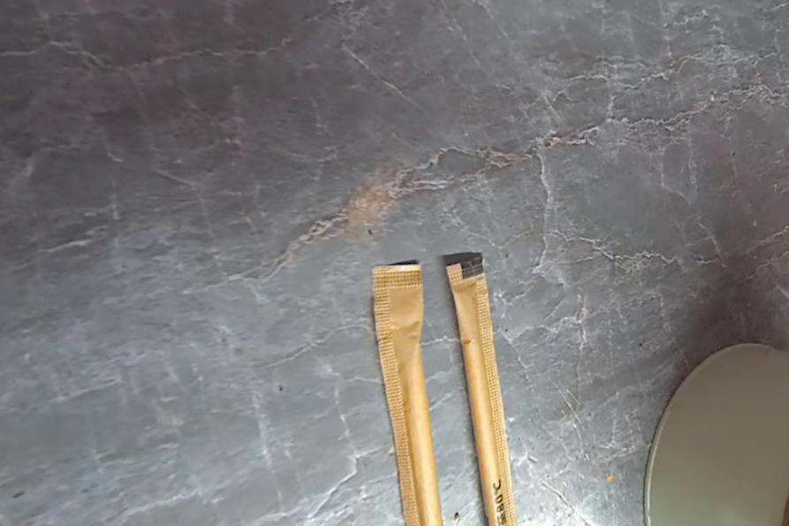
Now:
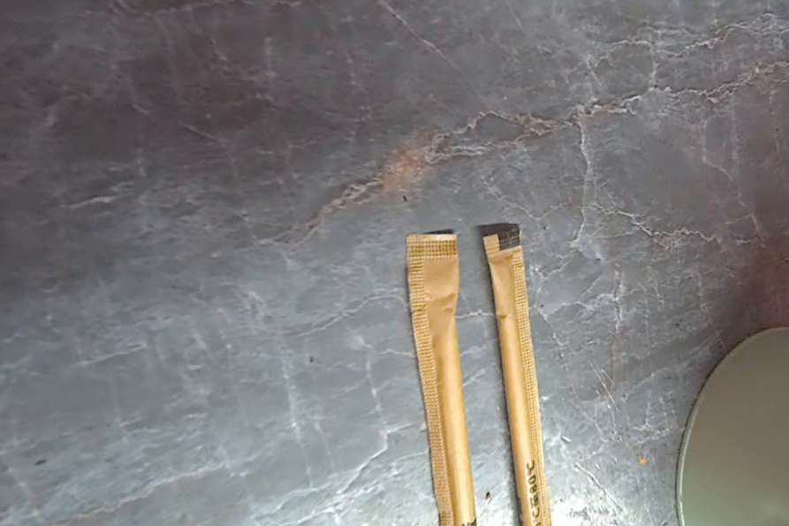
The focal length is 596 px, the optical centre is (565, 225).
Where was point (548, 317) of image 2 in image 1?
[512, 341]
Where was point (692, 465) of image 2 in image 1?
[658, 480]
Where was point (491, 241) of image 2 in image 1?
[454, 270]
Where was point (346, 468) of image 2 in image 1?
[316, 493]
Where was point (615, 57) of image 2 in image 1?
[572, 91]
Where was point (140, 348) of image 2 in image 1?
[115, 383]
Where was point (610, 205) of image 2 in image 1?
[571, 232]
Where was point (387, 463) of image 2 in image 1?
[356, 487]
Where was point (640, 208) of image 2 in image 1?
[600, 233]
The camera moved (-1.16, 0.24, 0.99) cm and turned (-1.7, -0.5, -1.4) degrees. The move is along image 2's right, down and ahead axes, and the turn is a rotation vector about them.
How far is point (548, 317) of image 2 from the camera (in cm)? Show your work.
In image 1: (512, 341)
Lens distortion: small
With the camera's turn undone = (512, 341) rotated by (1.7, 0.5, 1.4) degrees = (515, 321)
Shift in x = 515 - 548 = -33 px
Pixels from centre = 515 - 565 = -50 px
Depth = (focal length × move right - pixels from centre × move ahead) / shift = (596 × (-1.16) - (-50) × 0.99) / (-33) = (-691.36 - (-49.5)) / (-33) = -641.86 / (-33) = 19.5 cm
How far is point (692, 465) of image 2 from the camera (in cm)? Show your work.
In image 1: (658, 480)
Lens distortion: small, but non-square pixels can throw off triangulation
Estimated depth ≈ 22.4 cm
